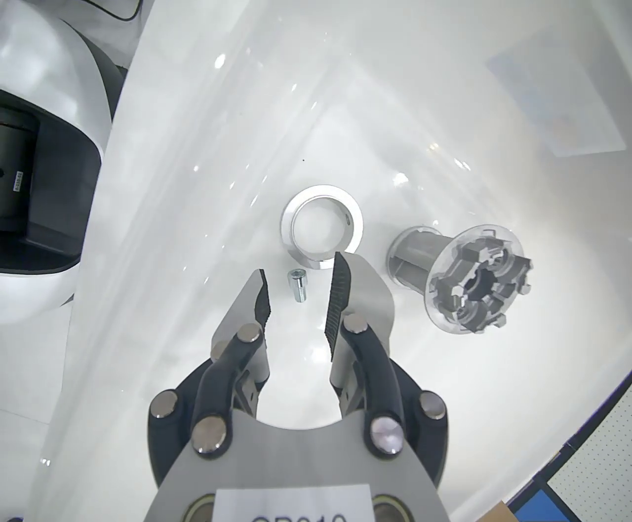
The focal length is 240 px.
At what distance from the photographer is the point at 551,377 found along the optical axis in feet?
0.80

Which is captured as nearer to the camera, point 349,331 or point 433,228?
point 349,331

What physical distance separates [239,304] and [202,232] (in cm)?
7.0

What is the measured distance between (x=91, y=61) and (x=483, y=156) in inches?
24.75

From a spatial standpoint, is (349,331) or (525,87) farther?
(525,87)

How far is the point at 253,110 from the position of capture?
13.1 cm

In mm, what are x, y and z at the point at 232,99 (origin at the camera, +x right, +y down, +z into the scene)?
(-44, -88, 128)

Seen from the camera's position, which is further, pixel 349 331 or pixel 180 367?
pixel 180 367

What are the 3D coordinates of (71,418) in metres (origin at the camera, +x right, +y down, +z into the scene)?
(-0.188, 0.126, 0.172)

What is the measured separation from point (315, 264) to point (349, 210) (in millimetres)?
43

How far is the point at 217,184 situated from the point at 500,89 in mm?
200

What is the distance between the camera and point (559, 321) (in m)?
0.22

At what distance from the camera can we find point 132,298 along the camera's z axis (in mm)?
152

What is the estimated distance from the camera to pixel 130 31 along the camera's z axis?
594 millimetres

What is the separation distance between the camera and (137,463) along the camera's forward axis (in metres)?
0.19

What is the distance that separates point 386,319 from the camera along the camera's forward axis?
9.0 centimetres

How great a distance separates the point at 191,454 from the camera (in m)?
0.05
